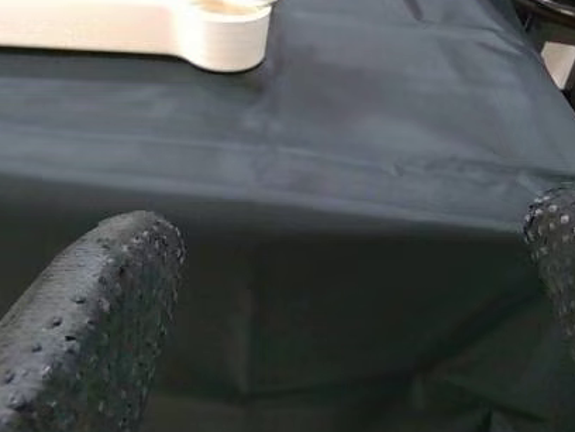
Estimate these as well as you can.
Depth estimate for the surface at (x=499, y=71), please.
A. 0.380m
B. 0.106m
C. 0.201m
A
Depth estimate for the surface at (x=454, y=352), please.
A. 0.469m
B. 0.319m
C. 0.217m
B
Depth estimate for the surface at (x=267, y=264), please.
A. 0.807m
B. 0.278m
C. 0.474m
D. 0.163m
B
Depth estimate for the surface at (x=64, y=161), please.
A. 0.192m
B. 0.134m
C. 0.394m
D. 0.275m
D
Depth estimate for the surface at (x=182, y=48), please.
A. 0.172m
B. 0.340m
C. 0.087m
B
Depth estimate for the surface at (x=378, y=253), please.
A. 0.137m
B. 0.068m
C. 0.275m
C
